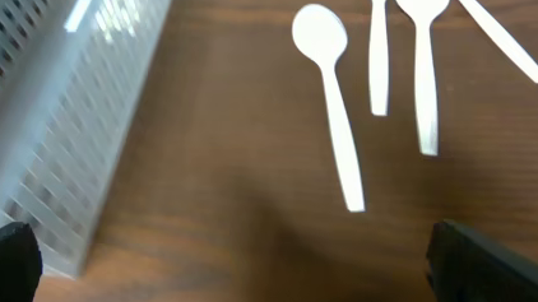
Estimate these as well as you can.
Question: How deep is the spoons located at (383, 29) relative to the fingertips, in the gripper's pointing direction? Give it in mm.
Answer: 220 millimeters.

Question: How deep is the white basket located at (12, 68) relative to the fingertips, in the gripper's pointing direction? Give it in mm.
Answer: 226 millimeters.

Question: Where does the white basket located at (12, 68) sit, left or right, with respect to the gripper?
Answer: Left.

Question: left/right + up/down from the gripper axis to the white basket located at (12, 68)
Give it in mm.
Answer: Left 165 millimeters, down 35 millimeters.

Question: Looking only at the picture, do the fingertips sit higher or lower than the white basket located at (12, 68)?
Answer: Lower.

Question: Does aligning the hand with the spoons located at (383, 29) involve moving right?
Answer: Yes.

